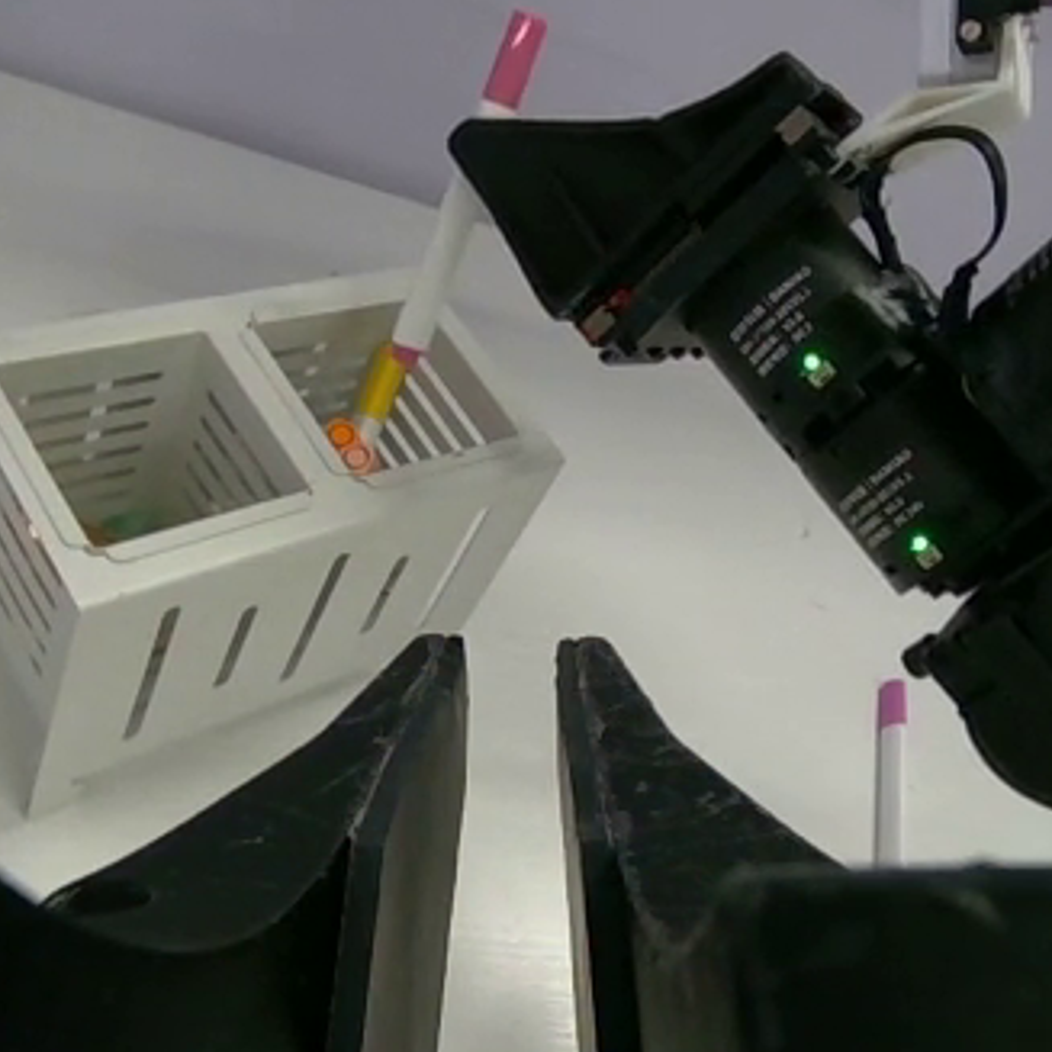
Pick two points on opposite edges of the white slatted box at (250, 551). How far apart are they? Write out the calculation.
Real size ≈ 15.7 cm
Edges: (151, 311), (310, 694)
Size in the image = √((310 − 151)² + (694 − 311)²) = 415 px
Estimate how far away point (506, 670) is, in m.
0.55
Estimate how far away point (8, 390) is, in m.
0.40
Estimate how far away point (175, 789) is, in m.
0.46
